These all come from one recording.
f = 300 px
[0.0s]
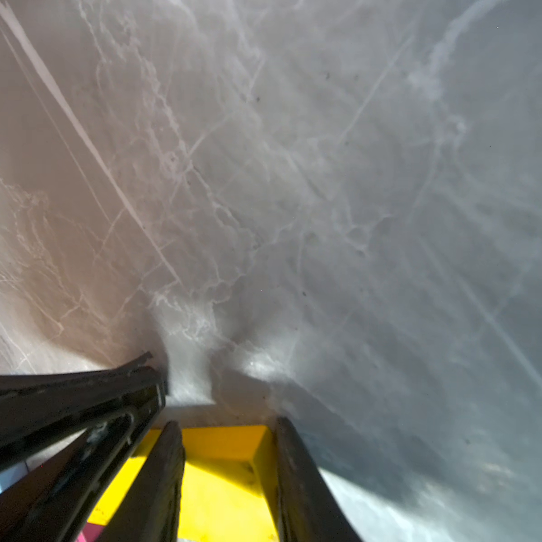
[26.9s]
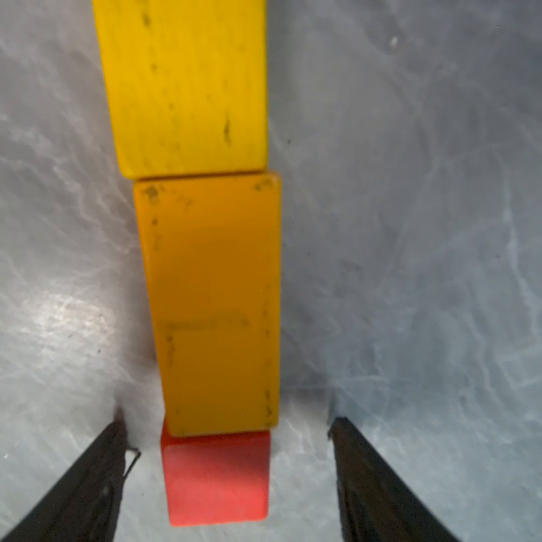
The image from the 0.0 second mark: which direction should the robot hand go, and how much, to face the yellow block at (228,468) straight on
I'd say 0.0 inches left and 0.1 inches down.
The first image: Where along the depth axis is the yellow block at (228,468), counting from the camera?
Its depth is about 3.5 inches.
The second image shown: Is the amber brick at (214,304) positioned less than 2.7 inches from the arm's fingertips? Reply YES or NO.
YES
